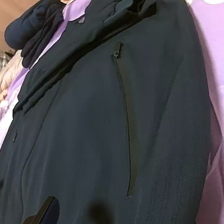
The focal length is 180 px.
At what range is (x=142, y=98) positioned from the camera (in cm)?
14.9

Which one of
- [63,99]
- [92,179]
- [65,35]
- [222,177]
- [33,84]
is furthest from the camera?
[65,35]

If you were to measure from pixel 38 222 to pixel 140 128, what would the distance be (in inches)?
3.63

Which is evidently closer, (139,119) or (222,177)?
(222,177)

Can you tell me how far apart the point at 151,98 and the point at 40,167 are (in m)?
0.150

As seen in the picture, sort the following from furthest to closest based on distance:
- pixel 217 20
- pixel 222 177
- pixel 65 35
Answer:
pixel 65 35 → pixel 217 20 → pixel 222 177

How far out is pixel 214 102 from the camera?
116 millimetres

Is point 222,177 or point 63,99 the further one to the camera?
point 63,99

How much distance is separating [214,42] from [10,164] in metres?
0.360

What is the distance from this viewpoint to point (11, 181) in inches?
9.83

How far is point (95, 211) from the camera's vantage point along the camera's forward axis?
0.113 metres

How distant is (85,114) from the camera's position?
0.634 feet

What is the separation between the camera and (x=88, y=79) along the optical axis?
0.781 feet

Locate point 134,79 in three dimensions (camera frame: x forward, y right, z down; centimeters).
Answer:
(17.0, 2.1, -3.2)

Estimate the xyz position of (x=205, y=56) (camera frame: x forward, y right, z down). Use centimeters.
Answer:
(14.2, 8.2, -5.4)

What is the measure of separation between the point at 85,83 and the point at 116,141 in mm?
121

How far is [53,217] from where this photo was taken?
0.085m

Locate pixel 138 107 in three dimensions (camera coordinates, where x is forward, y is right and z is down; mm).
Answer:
(144, 21, -4)

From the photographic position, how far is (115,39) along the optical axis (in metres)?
0.262

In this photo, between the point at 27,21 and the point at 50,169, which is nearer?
the point at 50,169

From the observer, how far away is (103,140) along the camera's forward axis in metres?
0.152

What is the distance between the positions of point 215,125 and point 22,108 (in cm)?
44.7

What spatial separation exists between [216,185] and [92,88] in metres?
0.170
